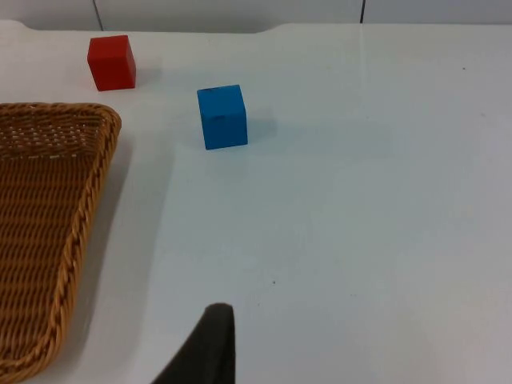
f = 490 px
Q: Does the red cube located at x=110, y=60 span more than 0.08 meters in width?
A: no
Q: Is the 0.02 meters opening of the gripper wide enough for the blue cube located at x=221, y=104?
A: no
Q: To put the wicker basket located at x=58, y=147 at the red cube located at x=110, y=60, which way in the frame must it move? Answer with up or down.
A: up
